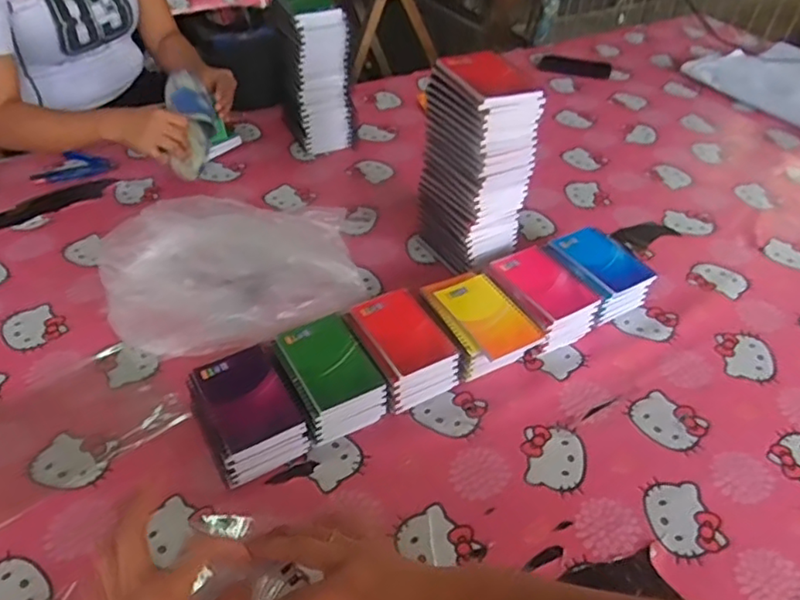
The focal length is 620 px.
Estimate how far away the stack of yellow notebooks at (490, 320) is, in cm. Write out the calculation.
Edge pixels: (463, 274), (508, 364)
Physical size ≈ 13.0 cm
Apparent size = √((508 - 463)² + (364 - 274)²) = 101 px
Depth = focal length × physical size / apparent size = 620 × 13.0 / 101 = 79.8 cm
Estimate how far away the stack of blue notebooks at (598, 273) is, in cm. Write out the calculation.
Edge pixels: (580, 229), (632, 310)
Physical size ≈ 13.5 cm
Apparent size = √((632 - 580)² + (310 - 229)²) = 96 px
Depth = focal length × physical size / apparent size = 620 × 13.5 / 96 = 87.2 cm
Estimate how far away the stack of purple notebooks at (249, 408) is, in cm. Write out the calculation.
Edge pixels: (224, 358), (273, 470)
Physical size ≈ 13.6 cm
Apparent size = √((273 - 224)² + (470 - 358)²) = 122 px
Depth = focal length × physical size / apparent size = 620 × 13.6 / 122 = 69.1 cm
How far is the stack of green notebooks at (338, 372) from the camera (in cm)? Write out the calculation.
Edge pixels: (313, 321), (361, 429)
Physical size ≈ 13.8 cm
Apparent size = √((361 - 313)² + (429 - 321)²) = 118 px
Depth = focal length × physical size / apparent size = 620 × 13.8 / 118 = 72.5 cm
